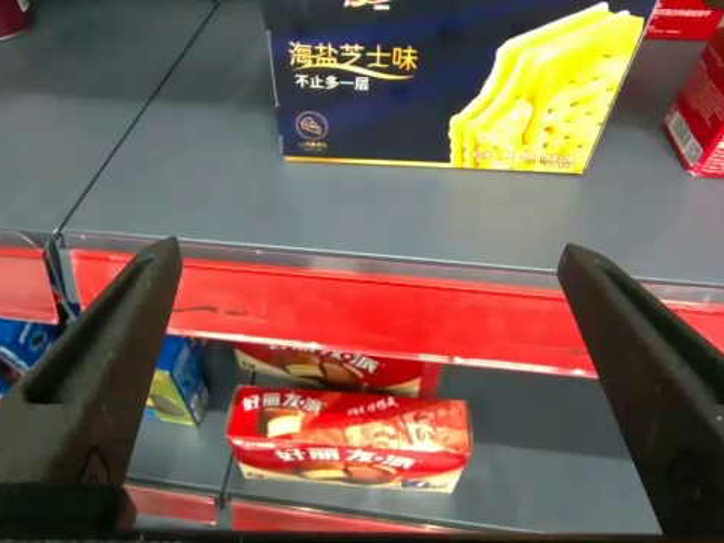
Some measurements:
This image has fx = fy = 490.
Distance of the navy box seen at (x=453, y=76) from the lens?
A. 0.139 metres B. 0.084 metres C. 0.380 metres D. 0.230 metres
D
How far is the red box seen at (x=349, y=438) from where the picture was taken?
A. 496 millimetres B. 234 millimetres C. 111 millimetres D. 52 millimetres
A
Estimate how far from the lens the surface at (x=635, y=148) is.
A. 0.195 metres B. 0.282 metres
B
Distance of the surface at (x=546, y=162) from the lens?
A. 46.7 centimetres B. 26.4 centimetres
B
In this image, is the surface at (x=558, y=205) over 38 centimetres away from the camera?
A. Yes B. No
B
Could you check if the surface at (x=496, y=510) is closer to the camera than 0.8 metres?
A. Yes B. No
A
